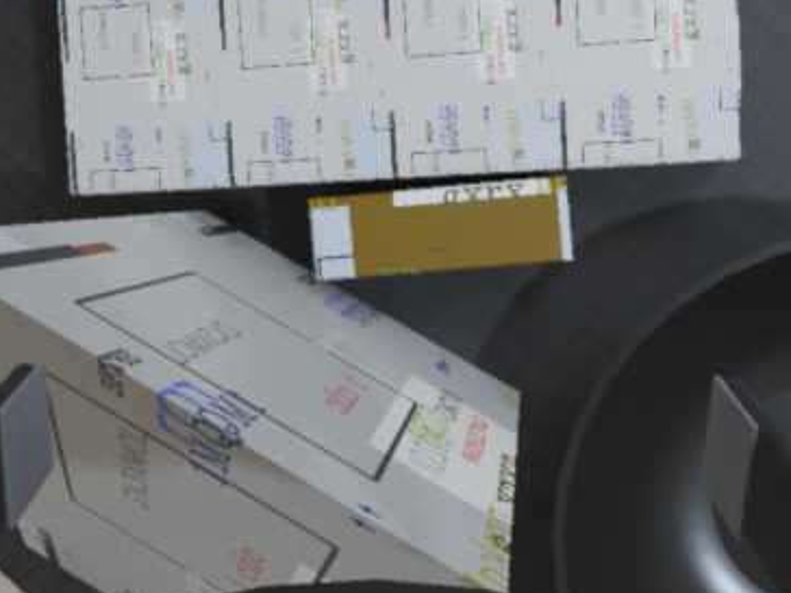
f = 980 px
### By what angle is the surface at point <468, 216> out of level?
About 0 deg.

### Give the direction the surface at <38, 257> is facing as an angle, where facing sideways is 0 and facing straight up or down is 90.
About 0 deg.

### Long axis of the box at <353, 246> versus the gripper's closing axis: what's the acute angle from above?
About 7 deg.

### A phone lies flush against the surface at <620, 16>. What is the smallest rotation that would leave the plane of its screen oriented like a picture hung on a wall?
About 90 deg.

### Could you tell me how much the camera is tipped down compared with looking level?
About 80 deg.

